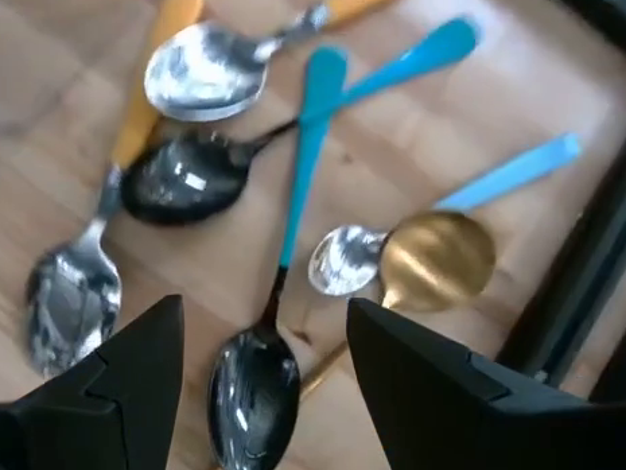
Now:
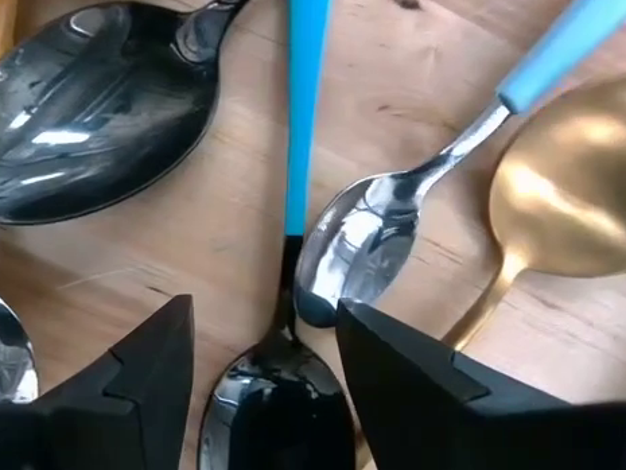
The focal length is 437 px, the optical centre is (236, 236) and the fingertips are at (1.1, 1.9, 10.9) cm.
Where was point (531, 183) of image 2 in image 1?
[401, 256]
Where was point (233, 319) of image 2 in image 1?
[235, 310]
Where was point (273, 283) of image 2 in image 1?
[266, 292]
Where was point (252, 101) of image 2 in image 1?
[266, 191]
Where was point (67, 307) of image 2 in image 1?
[138, 285]
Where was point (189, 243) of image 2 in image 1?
[216, 259]
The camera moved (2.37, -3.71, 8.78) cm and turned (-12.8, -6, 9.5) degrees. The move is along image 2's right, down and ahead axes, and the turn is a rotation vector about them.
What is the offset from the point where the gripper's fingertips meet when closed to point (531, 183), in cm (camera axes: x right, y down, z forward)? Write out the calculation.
Same point in image 1: (401, 256)
Lens distortion: small
Without the rotation = (401, 256) rotated by (12.8, 6, -9.5) degrees = (453, 123)
Parallax in x = 453 - 531 = -78 px
Pixels from centre = 453 - 236 = 217 px
Depth = (focal length * move right - pixels from centre * move ahead) / parallax = (437 * 2.37 - 217 * 8.78) / (-78) = (1035.69 - 1905.26) / (-78) = -869.57 / (-78) = 11.1 cm
Right of the camera = (x - centre x) * depth / focal length = (531 - 236) * 11.1 / 437 = 7.5 cm
Down from the camera = (y - centre y) * depth / focal length = (183 - 236) * 11.1 / 437 = -1.3 cm
From the fingertips = (right, down, depth) - fingertips = (7.5, -1.3, 11.1) - (1.1, 1.9, 10.9) = (6.4, -3.2, 0.2) cm
Would closing now pinch that exact spot? no
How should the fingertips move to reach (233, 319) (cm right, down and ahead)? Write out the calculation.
Same point in image 1: (235, 310)
Lens distortion: small
Without the rotation = (235, 310) rotated by (12.8, 6, -9.5) degrees = (285, 208)
Parallax in y = 208 - 319 = -111 px
Pixels from centre = 208 - 236 = -28 px
Depth = (focal length * move down - pixels from centre * move ahead) / parallax = (437 * (-3.71) - (-28) * 8.78) / (-111) = (-1621.27 - (-245.84)) / (-111) = -1375.43 / (-111) = 12.4 cm
Right of the camera = (x - centre x) * depth / focal length = (233 - 236) * 12.4 / 437 = -0.1 cm
Down from the camera = (y - centre y) * depth / focal length = (319 - 236) * 12.4 / 437 = 2.4 cm
From the fingertips = (right, down, depth) - fingertips = (-0.1, 2.4, 12.4) - (1.1, 1.9, 10.9) = (-1.2, 0.5, 1.5) cm
Would closing now pinch that exact spot? maybe
